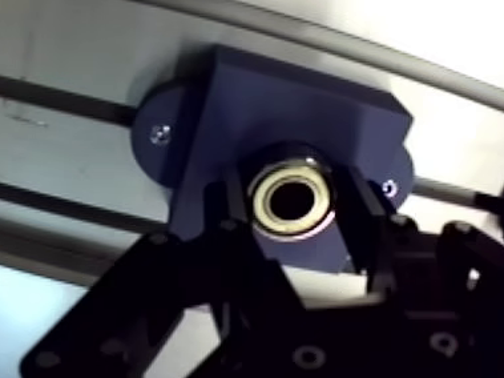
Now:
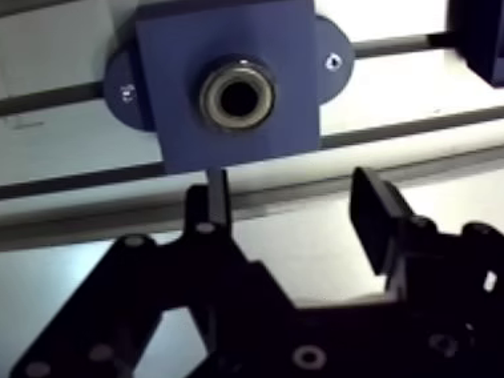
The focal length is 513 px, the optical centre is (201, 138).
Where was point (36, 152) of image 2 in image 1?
[22, 153]
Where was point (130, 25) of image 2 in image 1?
[202, 62]
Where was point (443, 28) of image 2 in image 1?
[498, 192]
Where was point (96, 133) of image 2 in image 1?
[99, 162]
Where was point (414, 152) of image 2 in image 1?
hidden
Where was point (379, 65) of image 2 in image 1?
[424, 208]
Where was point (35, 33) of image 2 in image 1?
[85, 20]
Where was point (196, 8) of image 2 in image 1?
[288, 76]
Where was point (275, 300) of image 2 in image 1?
on the gripper
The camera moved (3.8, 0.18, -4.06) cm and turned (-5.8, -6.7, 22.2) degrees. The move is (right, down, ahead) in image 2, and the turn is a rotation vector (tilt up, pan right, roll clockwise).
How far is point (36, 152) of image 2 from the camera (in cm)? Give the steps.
Same point in image 1: (22, 153)
Lens distortion: too large to triangulate
Estimated depth ~ 25.6 cm
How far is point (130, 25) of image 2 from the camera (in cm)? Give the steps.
Same point in image 1: (202, 62)
Lens distortion: small
Corrected for the turn = (202, 62) rotated by (5.8, 6.7, -22.2) degrees = (222, 3)
Shift in x = 222 - 130 = 92 px
Pixels from centre = 222 - 201 = 21 px
Depth = (focal length * move right - pixels from centre * move ahead) / shift = (513 * 3.8 - 21 * (-4.06)) / 92 = (1949.4 - (-85.26)) / 92 = 2034.66 / 92 = 22.1 cm
